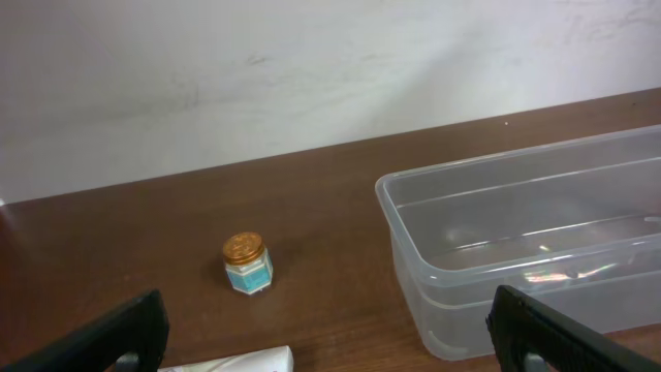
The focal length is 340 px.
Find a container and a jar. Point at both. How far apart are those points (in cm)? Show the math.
Container: pixel (533, 218), depth ≈ 34.0 cm
Jar: pixel (249, 268), depth ≈ 31.6 cm
Offset across the image ≈ 28.7 cm
Depth offset = 34.0 - 31.6 = 2.4 cm
Total distance = √(offset across the image² + depth offset²) = √(28.7² + 2.4²) = 28.8 cm
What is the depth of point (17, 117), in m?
0.538
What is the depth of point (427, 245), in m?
0.342
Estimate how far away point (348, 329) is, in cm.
28.5
